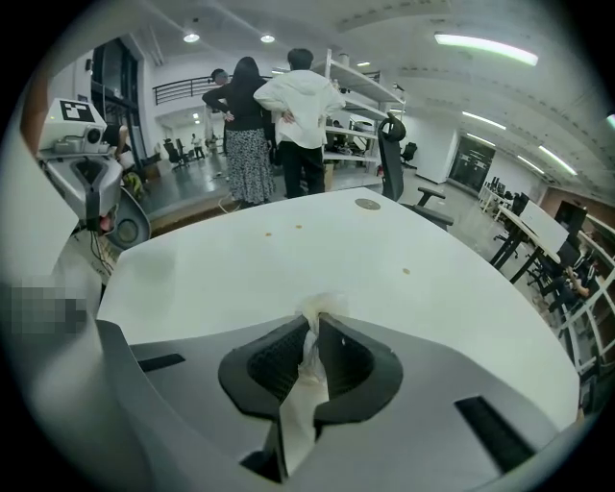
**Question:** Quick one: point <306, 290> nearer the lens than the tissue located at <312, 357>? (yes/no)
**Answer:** No.

